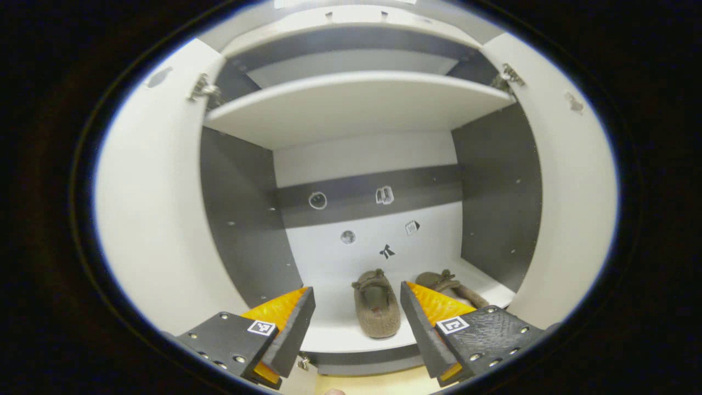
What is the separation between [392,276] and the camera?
17.53 inches

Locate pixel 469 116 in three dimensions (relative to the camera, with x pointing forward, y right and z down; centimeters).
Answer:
(26.9, 25.1, -20.1)

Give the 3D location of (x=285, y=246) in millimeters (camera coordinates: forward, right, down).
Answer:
(411, -168, 136)

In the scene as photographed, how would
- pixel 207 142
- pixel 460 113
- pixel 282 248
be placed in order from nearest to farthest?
pixel 207 142
pixel 460 113
pixel 282 248

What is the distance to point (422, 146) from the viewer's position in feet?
1.356

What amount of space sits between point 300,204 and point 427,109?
1.221ft

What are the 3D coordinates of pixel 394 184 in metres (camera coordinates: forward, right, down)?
(0.425, 0.108, -0.042)

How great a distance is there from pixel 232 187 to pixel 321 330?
0.354 m

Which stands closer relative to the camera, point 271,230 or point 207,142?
point 207,142

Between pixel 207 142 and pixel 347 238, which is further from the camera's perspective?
pixel 347 238

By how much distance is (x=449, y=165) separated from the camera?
41.7 cm

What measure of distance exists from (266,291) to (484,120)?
1.926ft

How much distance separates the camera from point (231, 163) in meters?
0.227

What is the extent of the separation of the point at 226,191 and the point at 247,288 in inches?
6.75

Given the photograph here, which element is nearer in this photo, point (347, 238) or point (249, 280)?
point (249, 280)

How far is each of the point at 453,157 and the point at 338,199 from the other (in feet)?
1.124

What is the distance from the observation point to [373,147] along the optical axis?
16.32 inches

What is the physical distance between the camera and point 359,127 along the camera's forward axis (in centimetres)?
33.9

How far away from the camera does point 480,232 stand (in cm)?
35.4

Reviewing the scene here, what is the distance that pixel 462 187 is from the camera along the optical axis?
42.0 centimetres

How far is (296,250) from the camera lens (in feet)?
1.456

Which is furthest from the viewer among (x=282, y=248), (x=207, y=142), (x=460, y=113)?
(x=282, y=248)

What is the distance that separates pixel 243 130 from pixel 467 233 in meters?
0.596
